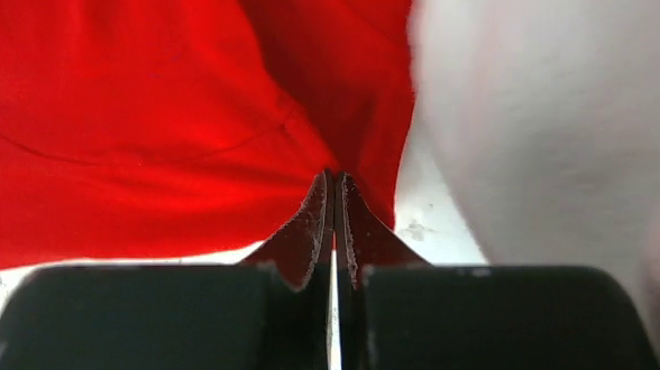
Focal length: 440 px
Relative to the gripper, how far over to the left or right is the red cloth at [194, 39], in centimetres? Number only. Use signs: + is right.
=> -6.2
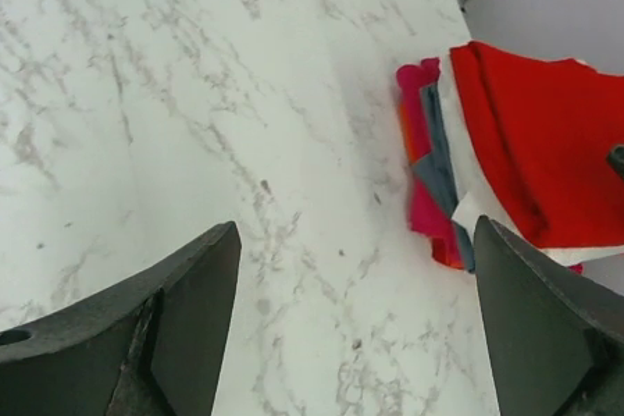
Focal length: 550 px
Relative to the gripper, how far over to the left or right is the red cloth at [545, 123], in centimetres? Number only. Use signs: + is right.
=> 17.6
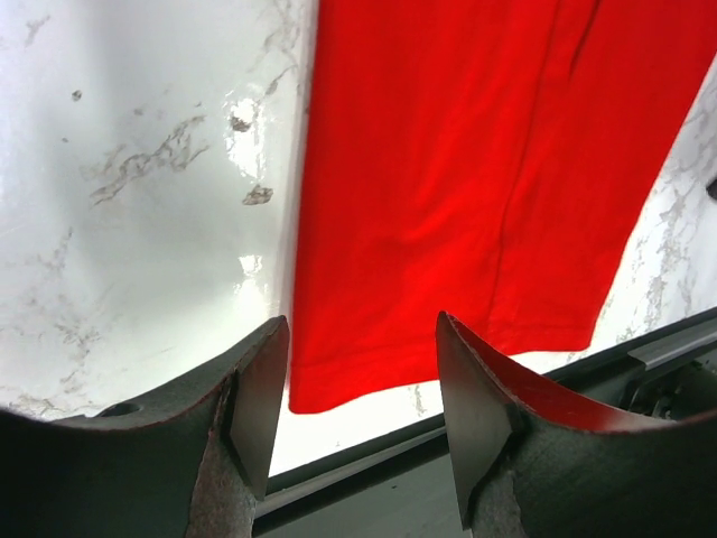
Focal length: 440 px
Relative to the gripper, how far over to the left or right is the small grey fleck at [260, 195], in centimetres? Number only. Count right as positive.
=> -3.5
